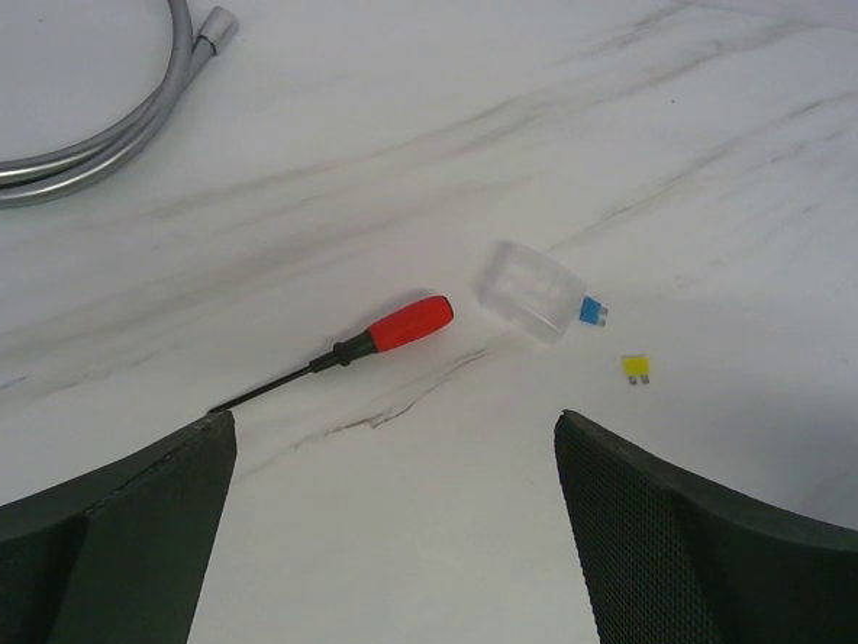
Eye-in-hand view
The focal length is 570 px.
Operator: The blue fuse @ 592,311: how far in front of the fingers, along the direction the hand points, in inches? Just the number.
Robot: 8.0
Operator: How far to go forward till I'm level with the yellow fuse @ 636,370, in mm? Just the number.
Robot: 163
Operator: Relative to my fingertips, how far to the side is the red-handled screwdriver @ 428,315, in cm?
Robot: right by 2.8
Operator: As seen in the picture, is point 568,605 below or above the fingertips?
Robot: Below.
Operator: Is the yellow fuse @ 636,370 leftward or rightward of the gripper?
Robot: right
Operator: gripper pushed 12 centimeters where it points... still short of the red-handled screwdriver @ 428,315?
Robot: Yes.
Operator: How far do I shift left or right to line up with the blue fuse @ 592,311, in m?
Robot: right by 0.149
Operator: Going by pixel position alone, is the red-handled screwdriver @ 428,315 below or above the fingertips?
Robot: Above.
